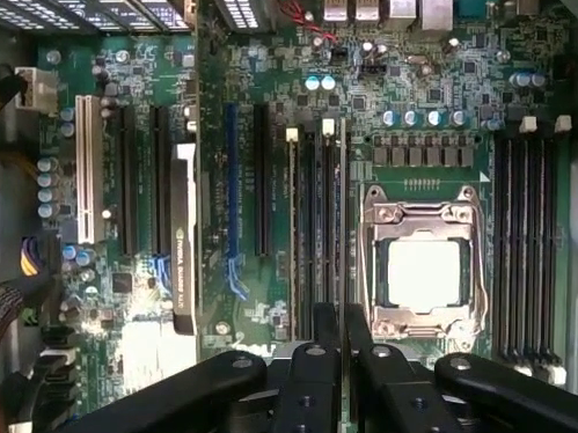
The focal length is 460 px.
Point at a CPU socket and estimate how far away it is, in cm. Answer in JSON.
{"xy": [422, 271], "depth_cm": 27.1}
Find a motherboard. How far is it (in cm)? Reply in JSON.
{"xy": [236, 181], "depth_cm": 27.5}
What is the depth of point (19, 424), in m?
0.231
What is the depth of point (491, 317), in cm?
27.8
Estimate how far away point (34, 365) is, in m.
0.265
